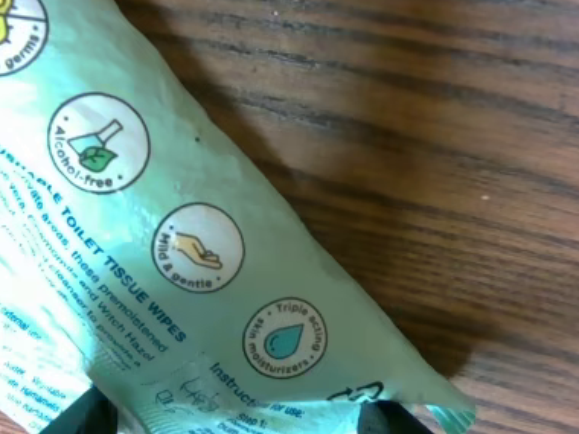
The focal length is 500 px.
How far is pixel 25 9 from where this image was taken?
6.0 centimetres

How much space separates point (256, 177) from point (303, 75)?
20mm

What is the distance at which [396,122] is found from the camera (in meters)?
0.082

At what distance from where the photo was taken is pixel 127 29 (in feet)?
0.224

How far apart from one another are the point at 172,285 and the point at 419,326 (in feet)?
0.168

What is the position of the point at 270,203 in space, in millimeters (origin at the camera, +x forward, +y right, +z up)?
(74, -3, 2)

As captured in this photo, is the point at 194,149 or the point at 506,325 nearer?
the point at 194,149

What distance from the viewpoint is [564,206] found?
0.274ft

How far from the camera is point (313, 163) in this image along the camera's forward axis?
3.42 inches

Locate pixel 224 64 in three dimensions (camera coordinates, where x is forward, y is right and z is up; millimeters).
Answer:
(82, -11, 25)

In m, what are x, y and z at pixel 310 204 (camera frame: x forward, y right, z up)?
(0.090, 0.004, 0.002)

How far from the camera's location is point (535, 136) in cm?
8.0

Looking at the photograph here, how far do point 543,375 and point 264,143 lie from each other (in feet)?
0.227

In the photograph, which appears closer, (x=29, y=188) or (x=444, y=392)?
(x=29, y=188)

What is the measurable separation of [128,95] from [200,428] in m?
0.056

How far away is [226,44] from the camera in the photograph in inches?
3.18

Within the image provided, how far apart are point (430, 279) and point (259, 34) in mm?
52

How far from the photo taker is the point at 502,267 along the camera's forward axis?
8.9 centimetres

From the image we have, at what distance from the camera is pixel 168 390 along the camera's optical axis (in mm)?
78

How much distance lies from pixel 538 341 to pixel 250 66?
0.072m

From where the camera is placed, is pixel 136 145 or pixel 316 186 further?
pixel 316 186
